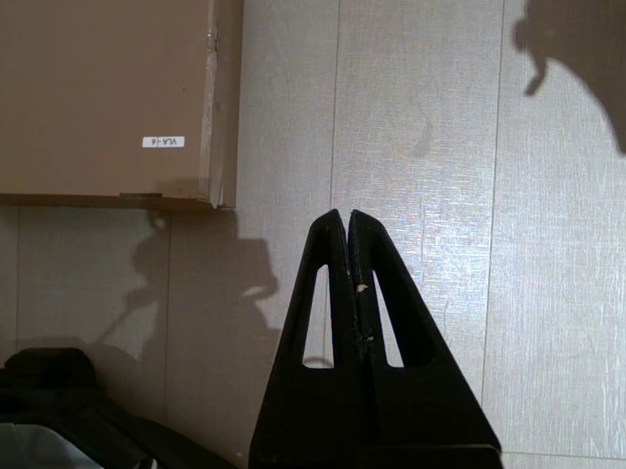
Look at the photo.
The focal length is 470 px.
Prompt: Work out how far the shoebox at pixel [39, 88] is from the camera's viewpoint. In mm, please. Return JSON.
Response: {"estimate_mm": 455}

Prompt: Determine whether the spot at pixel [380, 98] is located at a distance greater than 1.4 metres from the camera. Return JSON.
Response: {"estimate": false}

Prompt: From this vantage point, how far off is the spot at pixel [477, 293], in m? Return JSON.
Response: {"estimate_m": 0.569}

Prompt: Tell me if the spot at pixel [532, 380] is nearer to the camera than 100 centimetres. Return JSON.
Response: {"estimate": true}

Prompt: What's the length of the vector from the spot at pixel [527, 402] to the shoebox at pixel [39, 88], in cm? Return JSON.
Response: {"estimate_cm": 65.2}

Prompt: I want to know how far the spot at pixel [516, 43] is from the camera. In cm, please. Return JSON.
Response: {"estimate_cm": 58.8}

